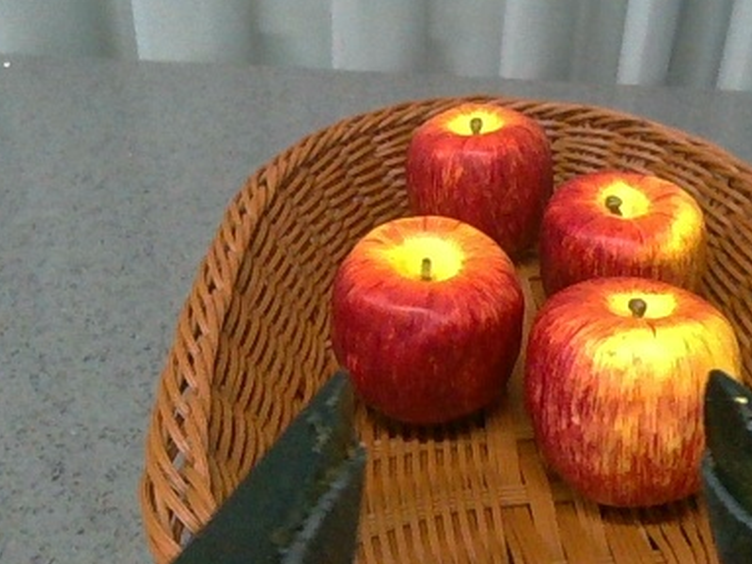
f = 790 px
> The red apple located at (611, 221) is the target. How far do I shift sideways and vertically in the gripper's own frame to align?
Right 5.7 cm and down 8.4 cm
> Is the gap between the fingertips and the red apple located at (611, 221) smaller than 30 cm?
Yes
